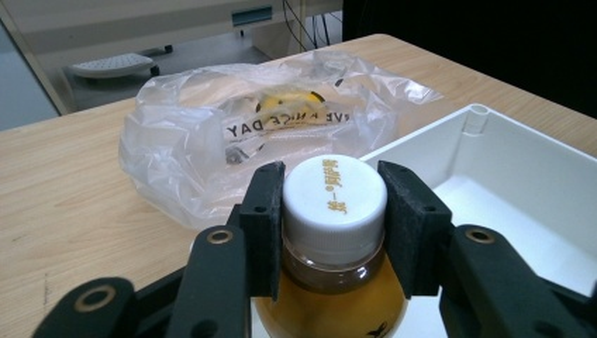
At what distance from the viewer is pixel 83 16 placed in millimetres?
1124

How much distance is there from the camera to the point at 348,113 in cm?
38.2

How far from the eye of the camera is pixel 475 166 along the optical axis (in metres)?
0.319

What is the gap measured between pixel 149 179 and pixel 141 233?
0.081 m

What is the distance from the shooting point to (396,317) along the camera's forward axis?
0.084 metres

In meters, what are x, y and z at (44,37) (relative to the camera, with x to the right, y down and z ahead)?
(-0.916, -0.475, 1.092)

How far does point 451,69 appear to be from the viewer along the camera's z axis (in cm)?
54.4

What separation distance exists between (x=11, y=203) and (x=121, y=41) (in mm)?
1173

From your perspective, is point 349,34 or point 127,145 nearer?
point 127,145

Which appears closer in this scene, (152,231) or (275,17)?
(152,231)

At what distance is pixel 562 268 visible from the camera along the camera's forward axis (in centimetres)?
25.6

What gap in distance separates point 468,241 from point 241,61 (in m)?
2.051

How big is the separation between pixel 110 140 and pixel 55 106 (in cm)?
113.8

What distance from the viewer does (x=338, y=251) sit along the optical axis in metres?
0.076

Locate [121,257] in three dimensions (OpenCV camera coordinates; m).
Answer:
(-0.154, 0.076, 0.264)

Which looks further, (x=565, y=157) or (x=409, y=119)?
(x=409, y=119)

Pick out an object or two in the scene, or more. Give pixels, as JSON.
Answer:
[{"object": "white cap", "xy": [335, 193]}]

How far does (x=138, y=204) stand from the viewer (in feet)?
1.005
